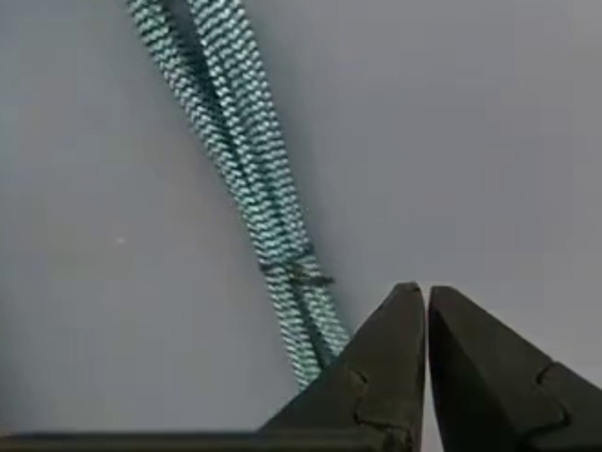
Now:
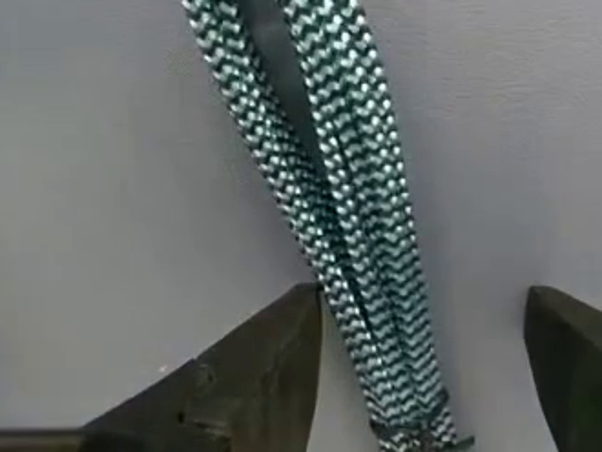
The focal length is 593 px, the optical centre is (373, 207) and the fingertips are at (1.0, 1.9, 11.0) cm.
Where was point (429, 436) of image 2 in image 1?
[300, 270]
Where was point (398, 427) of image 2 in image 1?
[277, 264]
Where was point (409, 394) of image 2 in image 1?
[287, 239]
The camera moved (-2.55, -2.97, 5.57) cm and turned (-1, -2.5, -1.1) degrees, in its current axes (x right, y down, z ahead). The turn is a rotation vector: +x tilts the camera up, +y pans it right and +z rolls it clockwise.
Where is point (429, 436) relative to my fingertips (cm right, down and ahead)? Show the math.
Same point in image 1: (300, 270)
Lens distortion: small
With the camera's turn undone = (300, 270) rotated by (1, 2.5, 1.1) degrees = (325, 258)
Parallax in y = 258 − 436 = -178 px
Pixels from centre = 258 − 207 = 51 px
Depth = (focal length × move down − pixels from centre × move ahead) / parallax = (593 × (-2.97) − 51 × 5.57) / (-178) = (-1761.21 − 284.07) / (-178) = -2045.28 / (-178) = 11.5 cm
Right of the camera = (x − centre x) × depth / focal length = (429 − 373) × 11.5 / 593 = 1.1 cm
Down from the camera = (y − centre y) × depth / focal length = (436 − 207) × 11.5 / 593 = 4.4 cm
Offset = (right, down, depth) − fingertips = (1.1, 4.4, 11.5) − (1.0, 1.9, 11.0) = (0.1, 2.5, 0.5) cm
Between the fingers? no
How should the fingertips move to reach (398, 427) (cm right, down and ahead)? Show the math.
Same point in image 1: (277, 264)
Lens distortion: small
With the camera's turn undone = (277, 264) rotated by (1, 2.5, 1.1) degrees = (303, 252)
Parallax in y = 252 − 427 = -175 px
Pixels from centre = 252 − 207 = 45 px
Depth = (focal length × move down − pixels from centre × move ahead) / parallax = (593 × (-2.97) − 45 × 5.57) / (-175) = (-1761.21 − 250.65) / (-175) = -2011.86 / (-175) = 11.5 cm
Right of the camera = (x − centre x) × depth / focal length = (398 − 373) × 11.5 / 593 = 0.5 cm
Down from the camera = (y − centre y) × depth / focal length = (427 − 207) × 11.5 / 593 = 4.3 cm
Offset = (right, down, depth) − fingertips = (0.5, 4.3, 11.5) − (1.0, 1.9, 11.0) = (-0.5, 2.4, 0.5) cm
Between the fingers? no
